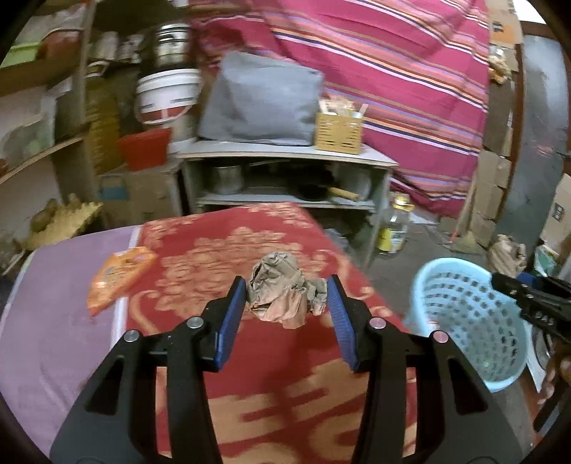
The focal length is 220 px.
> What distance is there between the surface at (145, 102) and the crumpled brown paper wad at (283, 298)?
roughly 0.996 metres
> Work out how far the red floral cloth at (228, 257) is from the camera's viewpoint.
roughly 0.327 metres
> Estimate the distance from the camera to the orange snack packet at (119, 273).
roughly 0.244 metres
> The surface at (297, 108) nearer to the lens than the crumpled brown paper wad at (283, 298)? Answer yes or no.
no
